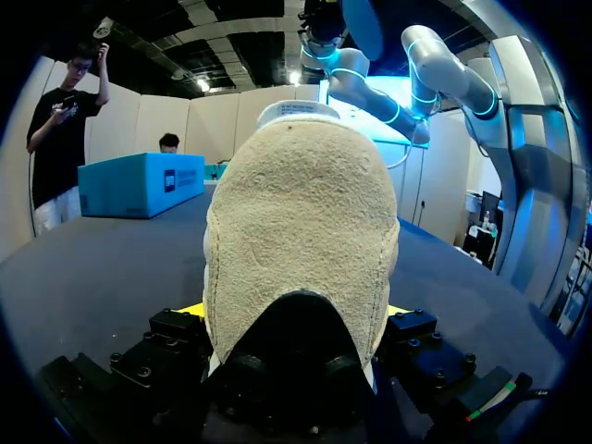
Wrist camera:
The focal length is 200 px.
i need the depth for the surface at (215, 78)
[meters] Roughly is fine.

approx. 3.8 m

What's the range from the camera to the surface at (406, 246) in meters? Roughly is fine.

approx. 0.3 m

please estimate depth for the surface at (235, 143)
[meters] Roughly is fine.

approx. 2.3 m

